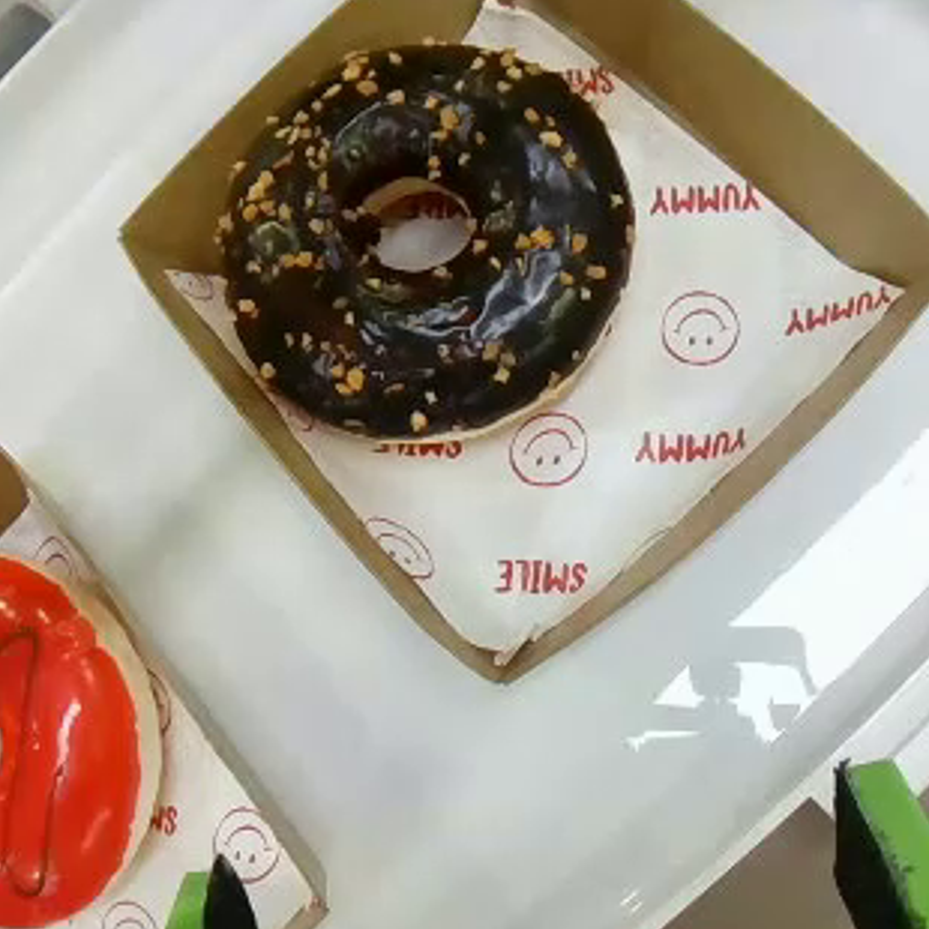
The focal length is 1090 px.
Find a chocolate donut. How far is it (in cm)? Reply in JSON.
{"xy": [451, 346], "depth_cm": 21.9}
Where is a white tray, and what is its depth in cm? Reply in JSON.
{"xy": [504, 837], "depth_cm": 23.1}
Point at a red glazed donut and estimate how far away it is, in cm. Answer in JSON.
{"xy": [19, 846], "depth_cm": 22.9}
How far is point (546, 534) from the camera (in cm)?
23.7
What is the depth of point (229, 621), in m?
0.25
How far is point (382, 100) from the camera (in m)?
0.23
